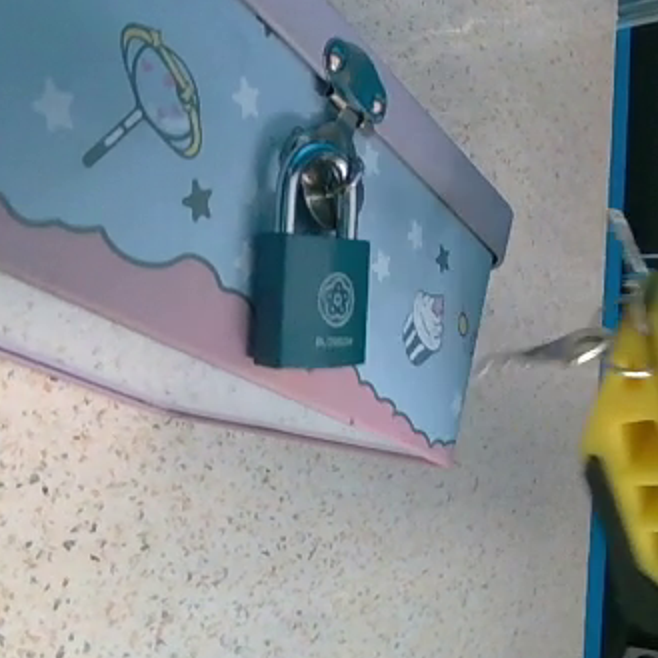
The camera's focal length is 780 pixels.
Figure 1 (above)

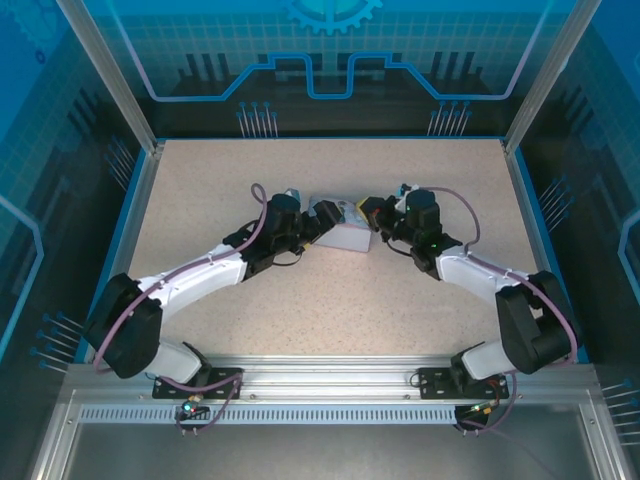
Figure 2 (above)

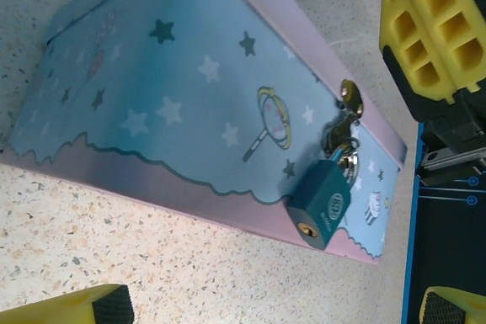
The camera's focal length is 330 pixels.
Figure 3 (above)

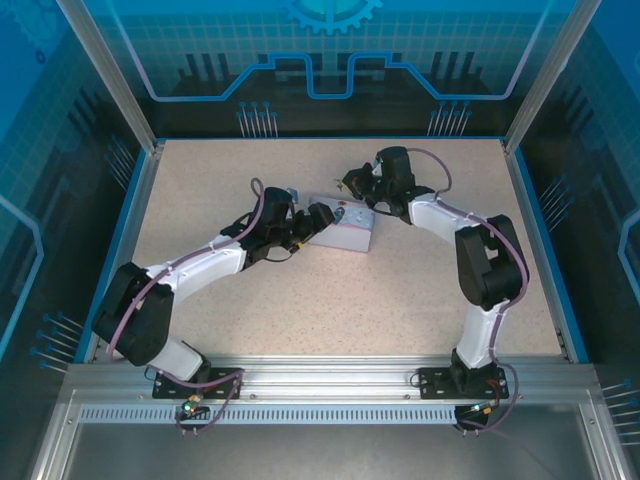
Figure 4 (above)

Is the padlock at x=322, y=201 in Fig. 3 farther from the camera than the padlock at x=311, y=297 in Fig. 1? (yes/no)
No
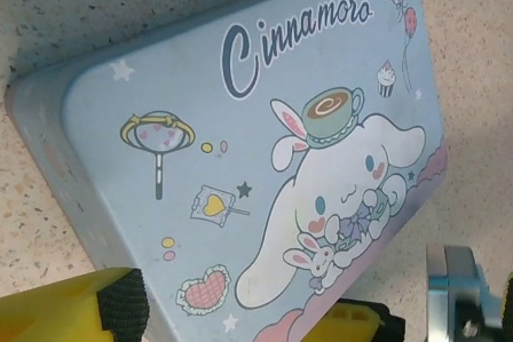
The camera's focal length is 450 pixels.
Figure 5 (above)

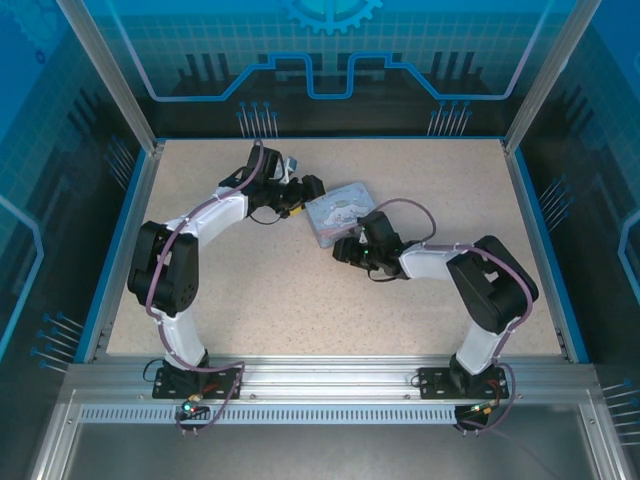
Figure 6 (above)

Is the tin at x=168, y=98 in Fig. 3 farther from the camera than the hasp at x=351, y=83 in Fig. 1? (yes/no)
No
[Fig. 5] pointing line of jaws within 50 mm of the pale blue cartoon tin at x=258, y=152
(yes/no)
Yes
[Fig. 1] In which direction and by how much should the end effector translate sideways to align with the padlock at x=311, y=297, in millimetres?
Left: 5 mm
